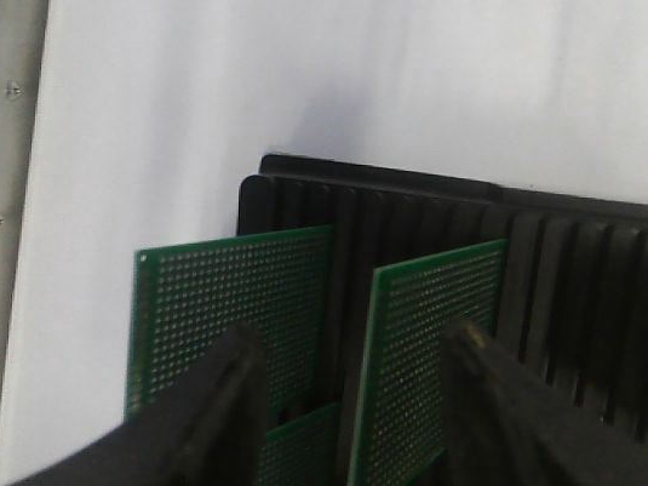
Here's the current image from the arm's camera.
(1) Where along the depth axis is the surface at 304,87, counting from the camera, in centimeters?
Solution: It's roughly 23.8 centimeters from the lens.
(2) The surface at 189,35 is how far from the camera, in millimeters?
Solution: 251 millimeters.
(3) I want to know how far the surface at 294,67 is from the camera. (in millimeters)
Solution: The surface at 294,67 sits about 239 millimeters away.
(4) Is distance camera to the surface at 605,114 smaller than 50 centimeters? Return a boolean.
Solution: true
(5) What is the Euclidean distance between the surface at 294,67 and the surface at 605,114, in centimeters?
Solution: My estimate is 11.9 centimeters.
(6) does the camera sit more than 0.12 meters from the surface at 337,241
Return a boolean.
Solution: true
